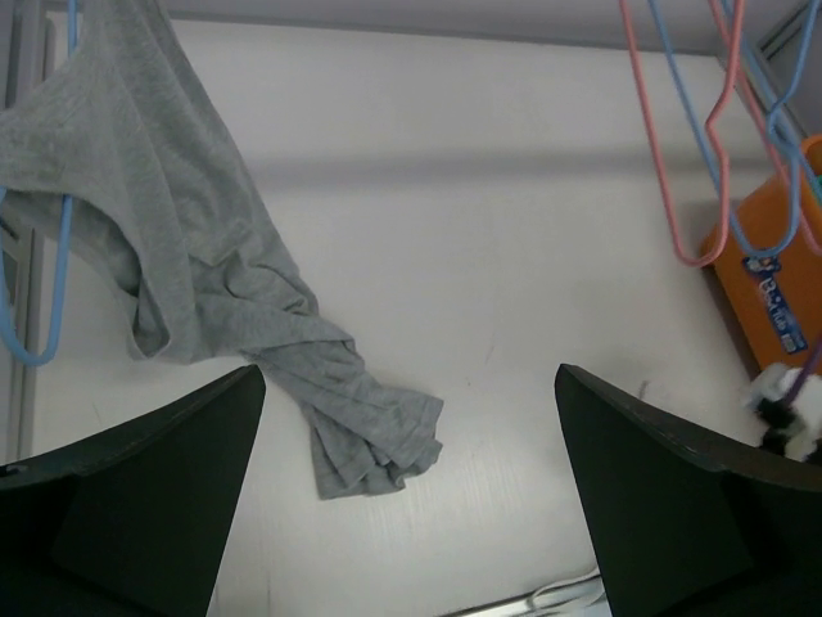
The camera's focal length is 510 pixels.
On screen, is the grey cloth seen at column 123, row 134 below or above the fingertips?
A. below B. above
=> B
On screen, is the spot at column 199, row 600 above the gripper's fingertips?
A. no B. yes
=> A
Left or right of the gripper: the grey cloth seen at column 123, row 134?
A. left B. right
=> A
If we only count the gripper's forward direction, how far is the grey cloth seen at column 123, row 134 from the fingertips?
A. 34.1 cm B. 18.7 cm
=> B
